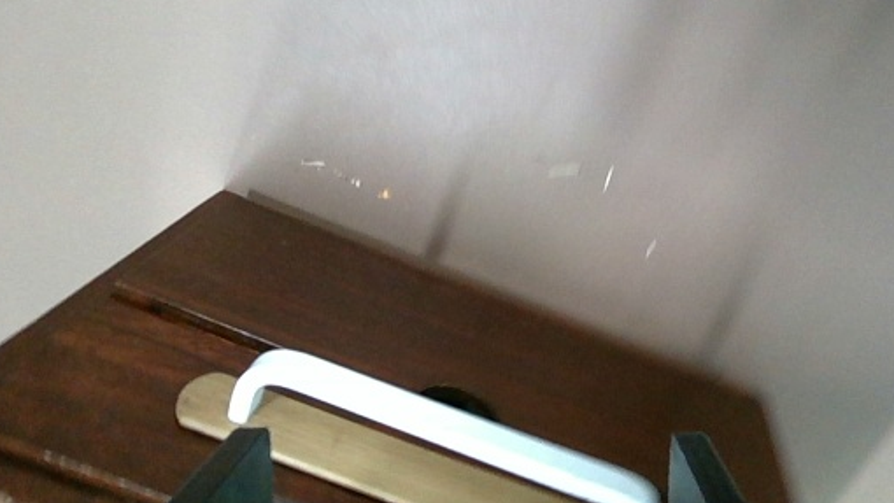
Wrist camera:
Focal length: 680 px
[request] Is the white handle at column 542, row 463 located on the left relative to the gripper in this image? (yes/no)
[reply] no
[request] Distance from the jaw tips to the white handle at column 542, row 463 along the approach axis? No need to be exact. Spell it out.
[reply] seven centimetres
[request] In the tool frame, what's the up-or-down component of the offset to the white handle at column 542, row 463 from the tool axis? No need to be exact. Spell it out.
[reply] down by four centimetres
